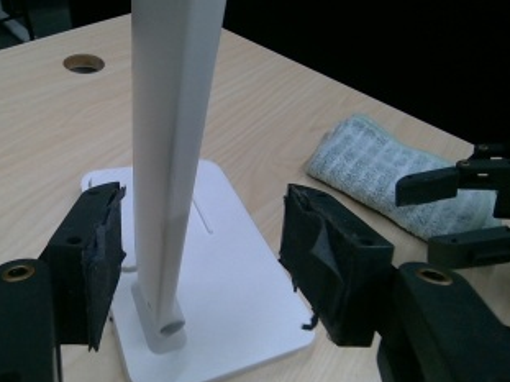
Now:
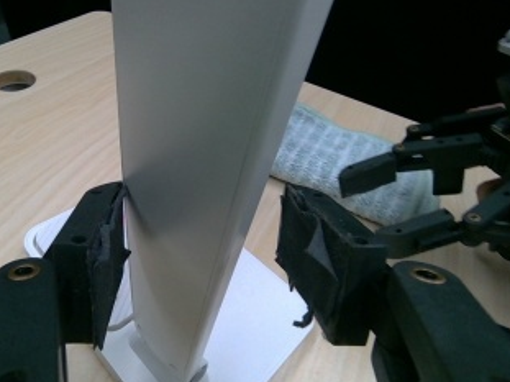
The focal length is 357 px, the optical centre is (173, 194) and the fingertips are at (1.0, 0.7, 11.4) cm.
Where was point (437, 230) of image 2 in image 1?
[495, 245]
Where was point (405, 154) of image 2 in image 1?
[470, 172]
